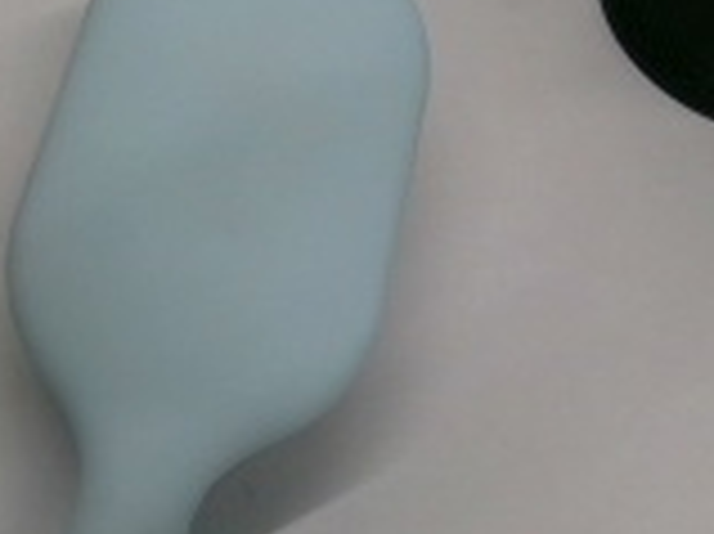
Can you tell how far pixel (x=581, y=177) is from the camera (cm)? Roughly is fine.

The depth is 25 centimeters.

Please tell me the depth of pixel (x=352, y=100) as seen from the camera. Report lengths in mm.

The depth is 197 millimeters.

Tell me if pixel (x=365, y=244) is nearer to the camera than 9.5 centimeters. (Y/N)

N

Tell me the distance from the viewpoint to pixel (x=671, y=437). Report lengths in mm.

Estimated at 225 millimeters.

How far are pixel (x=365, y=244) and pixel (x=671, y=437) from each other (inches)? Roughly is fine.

Looks like 4 inches.

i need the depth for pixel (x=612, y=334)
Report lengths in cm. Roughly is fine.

23 centimeters or so.

